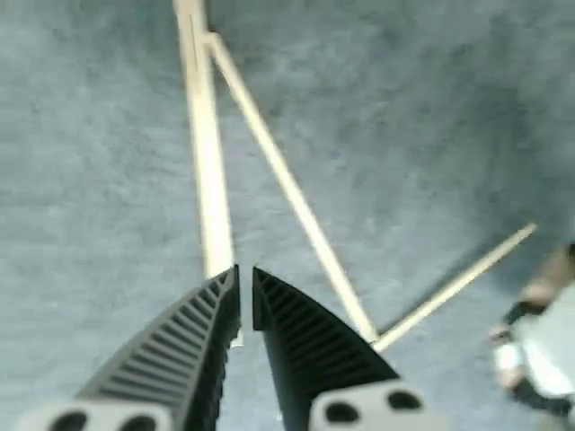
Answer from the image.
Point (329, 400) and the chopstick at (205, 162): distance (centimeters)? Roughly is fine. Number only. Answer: 17
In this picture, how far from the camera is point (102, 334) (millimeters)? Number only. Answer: 257
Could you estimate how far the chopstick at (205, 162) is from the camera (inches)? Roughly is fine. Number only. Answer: 9
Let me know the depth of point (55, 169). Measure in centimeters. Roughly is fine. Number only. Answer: 22
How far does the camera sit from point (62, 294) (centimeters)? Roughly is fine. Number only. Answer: 25
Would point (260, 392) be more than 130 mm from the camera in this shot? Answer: yes
